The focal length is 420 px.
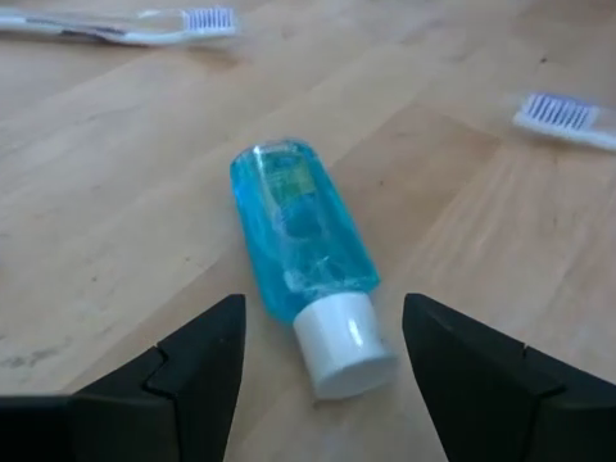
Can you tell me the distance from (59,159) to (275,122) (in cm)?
9.6

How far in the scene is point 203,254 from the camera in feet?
0.47

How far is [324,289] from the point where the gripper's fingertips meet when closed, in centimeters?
0.5

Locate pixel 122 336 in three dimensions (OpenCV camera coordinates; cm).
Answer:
(-5.6, 3.2, 12.1)

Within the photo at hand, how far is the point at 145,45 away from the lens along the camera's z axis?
0.24m

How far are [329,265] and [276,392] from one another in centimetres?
3.8

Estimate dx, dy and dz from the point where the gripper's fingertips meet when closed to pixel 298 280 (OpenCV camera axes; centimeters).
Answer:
(-0.7, -0.7, 0.5)

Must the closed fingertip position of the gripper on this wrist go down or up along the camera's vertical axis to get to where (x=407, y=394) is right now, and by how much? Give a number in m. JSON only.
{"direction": "down", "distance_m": 0.025}

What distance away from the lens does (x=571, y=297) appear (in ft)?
0.46

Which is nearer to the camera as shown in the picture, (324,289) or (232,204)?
(324,289)

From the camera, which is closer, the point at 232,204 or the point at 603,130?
the point at 232,204

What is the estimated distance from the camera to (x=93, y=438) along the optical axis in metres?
0.04

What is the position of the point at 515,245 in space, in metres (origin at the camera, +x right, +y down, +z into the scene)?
(0.074, 0.005, 0.152)

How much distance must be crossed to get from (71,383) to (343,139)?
0.14 meters

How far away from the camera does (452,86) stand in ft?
0.73

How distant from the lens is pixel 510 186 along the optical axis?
173mm

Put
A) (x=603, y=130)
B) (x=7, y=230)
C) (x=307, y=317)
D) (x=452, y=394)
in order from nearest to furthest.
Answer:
1. (x=452, y=394)
2. (x=307, y=317)
3. (x=7, y=230)
4. (x=603, y=130)

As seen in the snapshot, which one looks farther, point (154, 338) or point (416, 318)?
point (154, 338)

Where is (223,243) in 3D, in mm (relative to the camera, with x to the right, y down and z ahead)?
(-30, 4, 147)

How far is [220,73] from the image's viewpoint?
224 mm

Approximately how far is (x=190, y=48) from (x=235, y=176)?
0.13m

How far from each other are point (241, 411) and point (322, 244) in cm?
5.1

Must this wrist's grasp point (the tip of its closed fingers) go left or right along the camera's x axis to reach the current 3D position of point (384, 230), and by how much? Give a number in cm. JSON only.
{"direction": "right", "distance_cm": 2.4}

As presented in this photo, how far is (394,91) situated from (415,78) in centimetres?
1.9

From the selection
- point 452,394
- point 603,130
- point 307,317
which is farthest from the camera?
point 603,130

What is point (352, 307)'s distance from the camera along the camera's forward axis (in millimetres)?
108

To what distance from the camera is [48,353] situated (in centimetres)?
11.7
